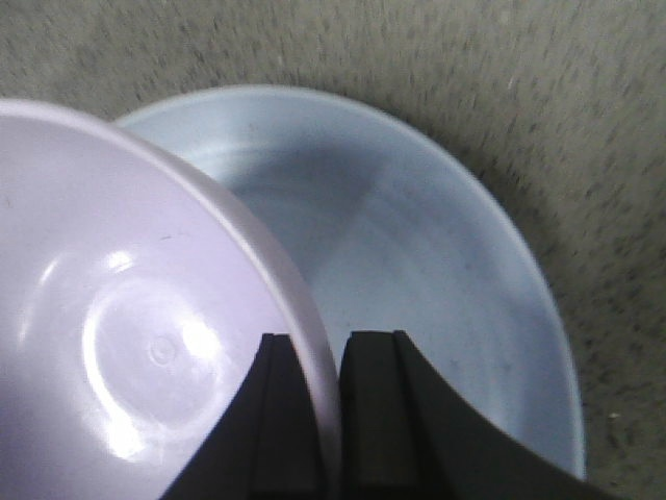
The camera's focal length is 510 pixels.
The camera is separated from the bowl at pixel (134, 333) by 14.9 centimetres.
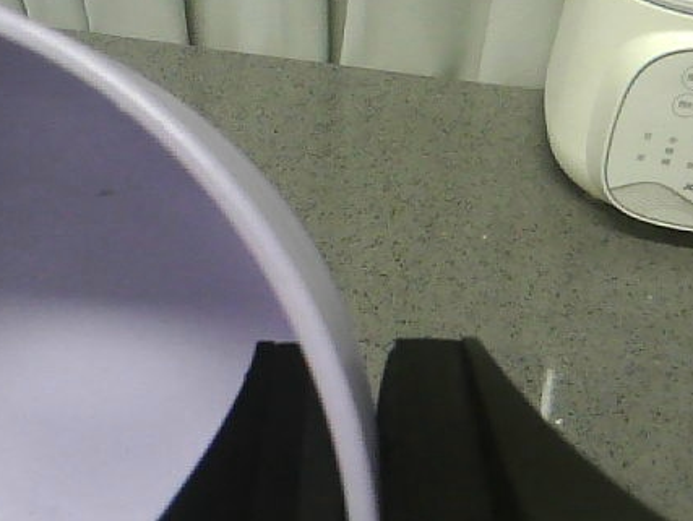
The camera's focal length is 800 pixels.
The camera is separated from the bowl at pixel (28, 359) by 16.4 centimetres.
